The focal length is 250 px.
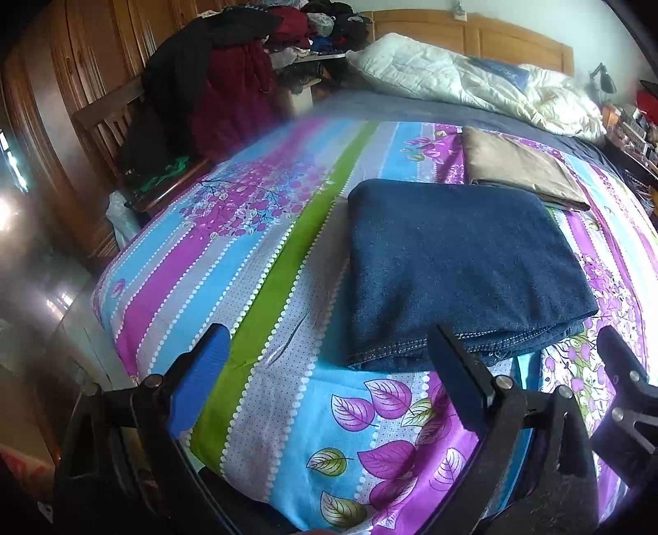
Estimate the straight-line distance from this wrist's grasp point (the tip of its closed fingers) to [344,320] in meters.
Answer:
0.156

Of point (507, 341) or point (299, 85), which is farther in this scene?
point (299, 85)

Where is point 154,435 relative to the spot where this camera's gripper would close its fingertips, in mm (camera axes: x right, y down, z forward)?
(-45, 12, -86)

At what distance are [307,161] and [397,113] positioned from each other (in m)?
0.488

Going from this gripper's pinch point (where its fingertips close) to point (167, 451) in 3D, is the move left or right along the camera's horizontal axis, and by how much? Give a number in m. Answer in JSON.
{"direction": "left", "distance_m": 0.039}

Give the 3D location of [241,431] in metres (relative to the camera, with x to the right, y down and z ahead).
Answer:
(-0.083, 0.170, 0.203)

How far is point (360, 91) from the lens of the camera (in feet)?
3.660

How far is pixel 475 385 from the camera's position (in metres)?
0.064

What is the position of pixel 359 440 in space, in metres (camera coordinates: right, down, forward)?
(0.032, 0.162, 0.188)

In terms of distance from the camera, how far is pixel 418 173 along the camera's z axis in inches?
18.96

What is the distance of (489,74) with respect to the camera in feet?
2.516

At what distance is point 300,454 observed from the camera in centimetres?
18.4

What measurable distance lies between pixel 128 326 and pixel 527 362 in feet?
1.822

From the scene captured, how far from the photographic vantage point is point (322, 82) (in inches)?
46.98

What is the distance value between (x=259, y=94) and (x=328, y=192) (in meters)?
0.917

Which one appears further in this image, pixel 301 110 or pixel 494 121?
pixel 301 110

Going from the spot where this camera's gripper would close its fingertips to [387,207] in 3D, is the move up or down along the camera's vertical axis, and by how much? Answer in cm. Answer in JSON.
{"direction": "up", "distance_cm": 10.9}

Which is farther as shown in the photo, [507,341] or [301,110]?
[301,110]

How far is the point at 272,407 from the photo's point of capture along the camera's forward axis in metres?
0.220

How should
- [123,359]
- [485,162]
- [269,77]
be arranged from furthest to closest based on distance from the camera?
[269,77] > [485,162] > [123,359]

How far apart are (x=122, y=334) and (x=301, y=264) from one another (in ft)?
1.058

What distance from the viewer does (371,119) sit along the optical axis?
2.490 feet

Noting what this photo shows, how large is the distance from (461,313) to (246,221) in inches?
14.89

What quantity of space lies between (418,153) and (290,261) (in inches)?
16.58

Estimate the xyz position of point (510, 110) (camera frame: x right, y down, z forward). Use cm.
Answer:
(81.5, -66.3, 73.0)

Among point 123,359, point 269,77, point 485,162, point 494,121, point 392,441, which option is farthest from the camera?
point 269,77

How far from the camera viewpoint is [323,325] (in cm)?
28.2
